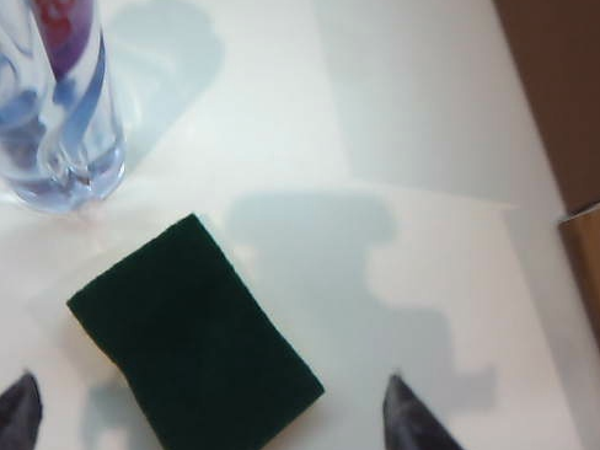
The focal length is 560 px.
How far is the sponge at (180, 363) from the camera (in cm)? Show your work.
Real span ≈ 6.5 cm
Opposite edges: (135, 397), (258, 305)
Span in pixels = sqrt((258 - 135)^2 + (397 - 305)^2) = 154 px
Distance = focal length * real span / span in pixels = 560 * 6.5 / 154 = 23.6 cm
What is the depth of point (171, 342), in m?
0.245
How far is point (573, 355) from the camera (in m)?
0.299
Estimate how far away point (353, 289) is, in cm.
29.3
